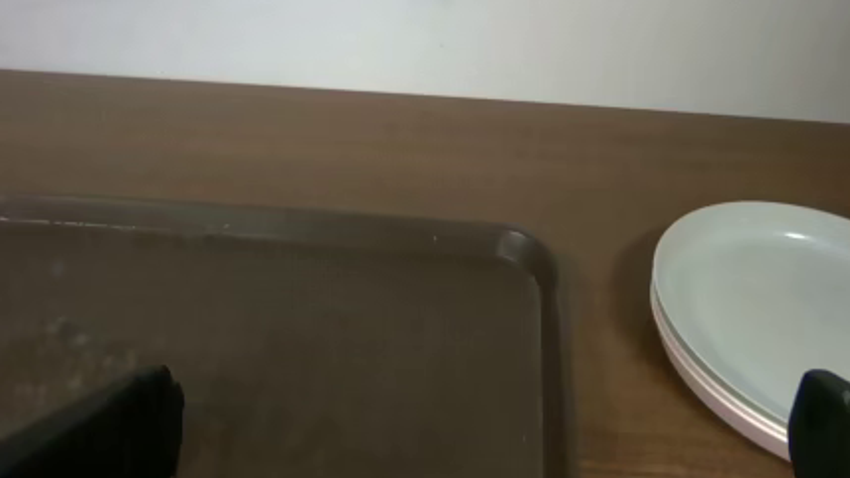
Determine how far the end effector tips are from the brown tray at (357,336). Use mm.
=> 262 millimetres.
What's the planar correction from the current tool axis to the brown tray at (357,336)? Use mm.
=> Left by 67 millimetres; down by 154 millimetres.
